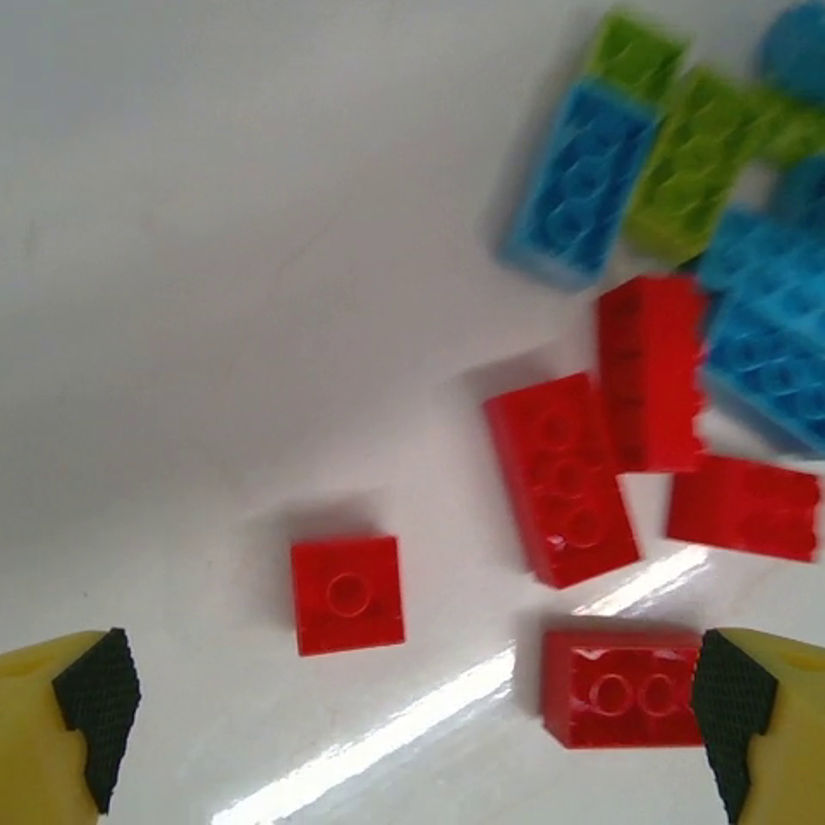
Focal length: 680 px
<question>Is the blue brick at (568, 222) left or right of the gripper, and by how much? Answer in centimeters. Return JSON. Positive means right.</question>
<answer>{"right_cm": 5.4}</answer>
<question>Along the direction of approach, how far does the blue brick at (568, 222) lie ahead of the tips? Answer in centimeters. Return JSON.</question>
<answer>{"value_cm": 16.2}</answer>
